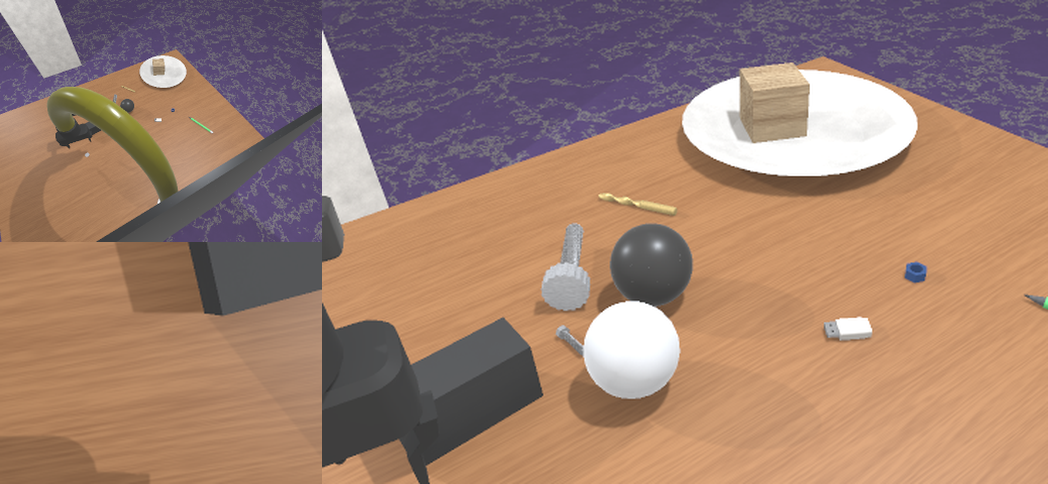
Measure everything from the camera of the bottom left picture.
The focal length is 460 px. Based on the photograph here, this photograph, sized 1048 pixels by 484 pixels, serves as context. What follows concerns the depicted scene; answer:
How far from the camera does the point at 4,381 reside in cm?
17.6

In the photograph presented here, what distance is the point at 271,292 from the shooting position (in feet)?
0.406

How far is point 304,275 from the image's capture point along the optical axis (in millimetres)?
123

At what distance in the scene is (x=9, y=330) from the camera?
0.571ft

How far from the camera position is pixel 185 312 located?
17.4cm

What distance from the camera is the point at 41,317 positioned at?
174 mm
